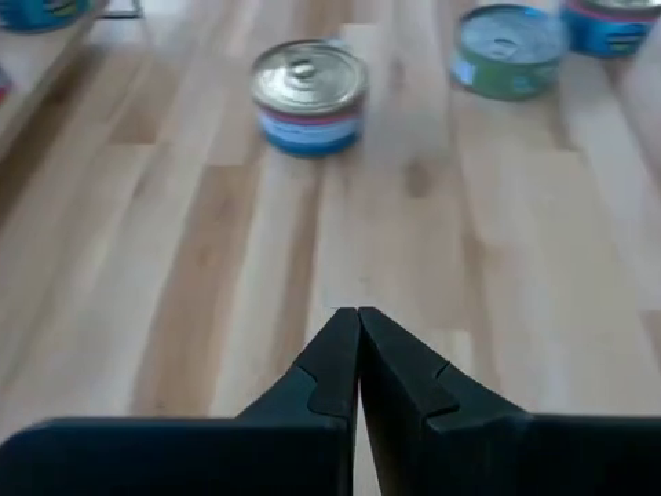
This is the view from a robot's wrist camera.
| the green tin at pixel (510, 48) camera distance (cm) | 34 |
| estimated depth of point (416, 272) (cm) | 26 |
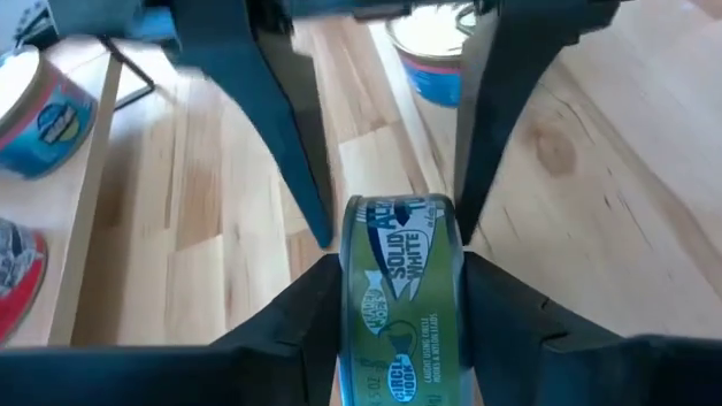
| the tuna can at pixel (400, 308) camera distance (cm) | 9 |
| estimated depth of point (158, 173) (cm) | 29 |
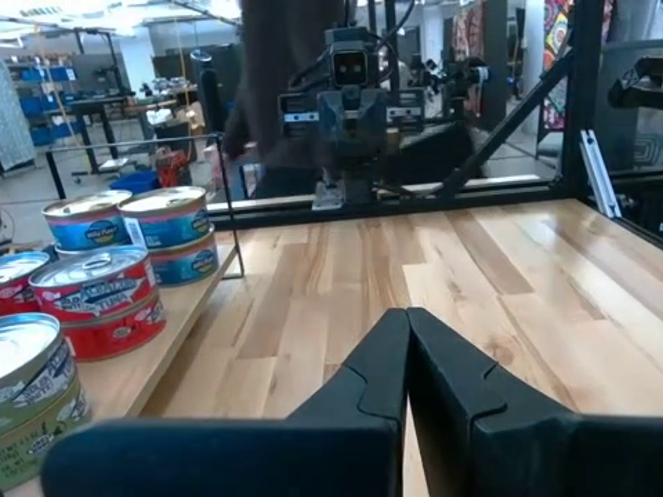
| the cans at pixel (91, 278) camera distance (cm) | 35 |
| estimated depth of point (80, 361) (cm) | 36 |
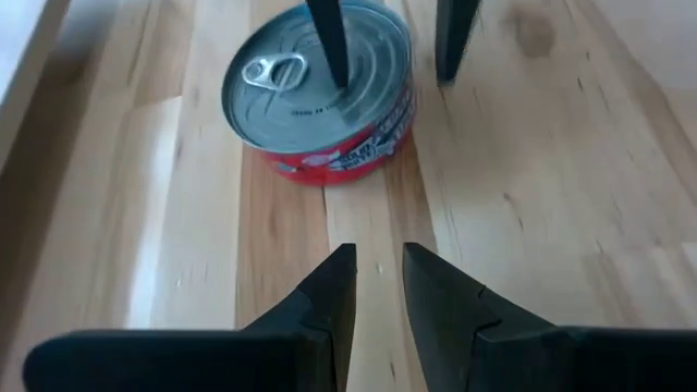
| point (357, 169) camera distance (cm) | 15 |
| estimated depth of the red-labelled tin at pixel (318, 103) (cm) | 14 |
